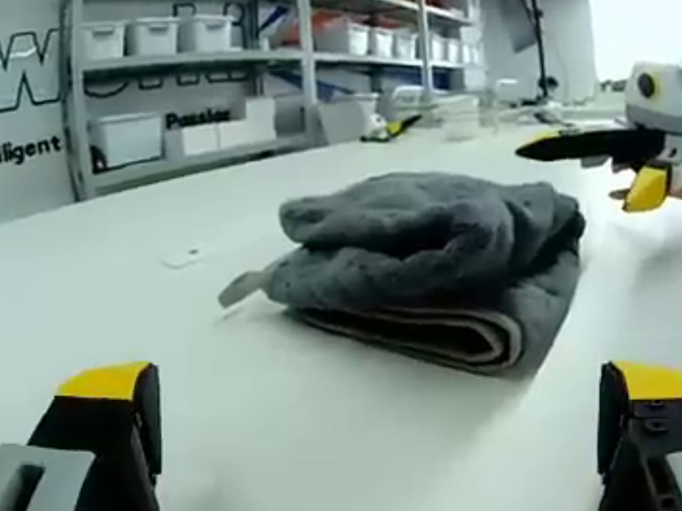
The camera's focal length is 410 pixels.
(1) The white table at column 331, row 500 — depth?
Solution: 130 mm
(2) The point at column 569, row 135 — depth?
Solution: 332 mm
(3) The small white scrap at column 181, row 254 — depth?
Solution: 404 mm
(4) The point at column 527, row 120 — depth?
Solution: 1563 mm
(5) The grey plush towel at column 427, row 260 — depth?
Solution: 168 mm
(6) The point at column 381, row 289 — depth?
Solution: 184 mm
